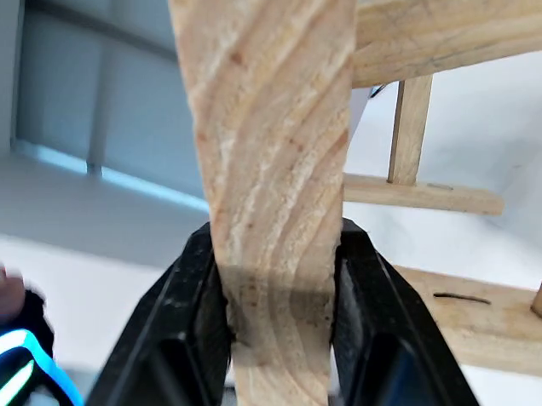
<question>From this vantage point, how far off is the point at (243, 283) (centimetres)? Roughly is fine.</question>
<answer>6 centimetres</answer>
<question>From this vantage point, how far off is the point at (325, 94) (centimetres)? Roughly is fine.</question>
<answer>6 centimetres</answer>
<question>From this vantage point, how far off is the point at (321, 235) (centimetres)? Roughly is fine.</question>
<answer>6 centimetres</answer>
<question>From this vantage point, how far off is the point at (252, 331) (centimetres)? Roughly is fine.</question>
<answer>7 centimetres</answer>
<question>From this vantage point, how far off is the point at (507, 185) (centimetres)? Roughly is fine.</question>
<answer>30 centimetres</answer>
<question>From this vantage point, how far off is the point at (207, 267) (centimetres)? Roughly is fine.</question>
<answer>6 centimetres</answer>
